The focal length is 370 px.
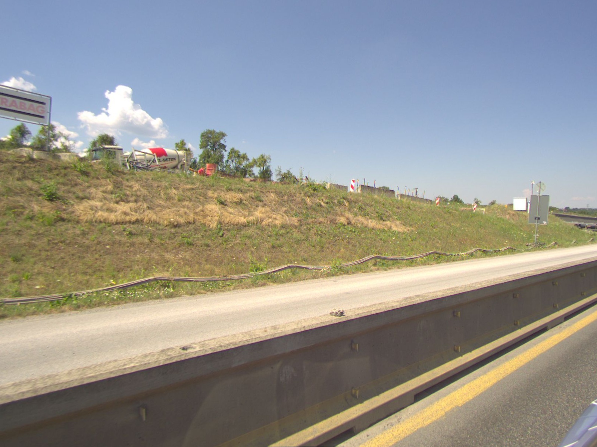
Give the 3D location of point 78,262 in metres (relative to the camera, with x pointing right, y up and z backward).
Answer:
(-5.81, -0.98, -9.93)

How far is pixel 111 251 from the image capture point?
1081 centimetres

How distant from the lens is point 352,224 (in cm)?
1927

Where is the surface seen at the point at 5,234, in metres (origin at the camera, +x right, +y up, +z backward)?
(-7.75, -0.29, -9.96)

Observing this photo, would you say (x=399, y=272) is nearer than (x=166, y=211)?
Yes

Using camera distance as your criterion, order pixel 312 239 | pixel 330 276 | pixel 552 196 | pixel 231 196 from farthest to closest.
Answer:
pixel 552 196 > pixel 231 196 > pixel 312 239 > pixel 330 276

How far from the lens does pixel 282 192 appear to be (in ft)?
64.3

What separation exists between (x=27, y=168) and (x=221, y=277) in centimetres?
874

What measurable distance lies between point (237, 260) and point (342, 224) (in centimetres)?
772

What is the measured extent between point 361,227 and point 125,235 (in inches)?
452

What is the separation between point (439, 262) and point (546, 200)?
1623 cm

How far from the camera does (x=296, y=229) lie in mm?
16446

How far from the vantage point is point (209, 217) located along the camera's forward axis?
14.5m

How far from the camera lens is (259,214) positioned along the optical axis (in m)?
16.3

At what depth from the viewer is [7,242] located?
967cm

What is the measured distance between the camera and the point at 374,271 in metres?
11.5

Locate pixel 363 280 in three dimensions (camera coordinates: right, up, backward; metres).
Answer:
(1.65, -1.39, -9.37)

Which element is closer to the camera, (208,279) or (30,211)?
(208,279)

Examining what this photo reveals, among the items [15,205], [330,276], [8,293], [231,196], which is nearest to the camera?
[8,293]

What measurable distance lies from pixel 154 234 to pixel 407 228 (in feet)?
49.4

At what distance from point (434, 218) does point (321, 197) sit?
33.8 ft

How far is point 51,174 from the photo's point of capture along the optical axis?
43.2ft

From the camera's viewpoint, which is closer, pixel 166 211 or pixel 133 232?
pixel 133 232
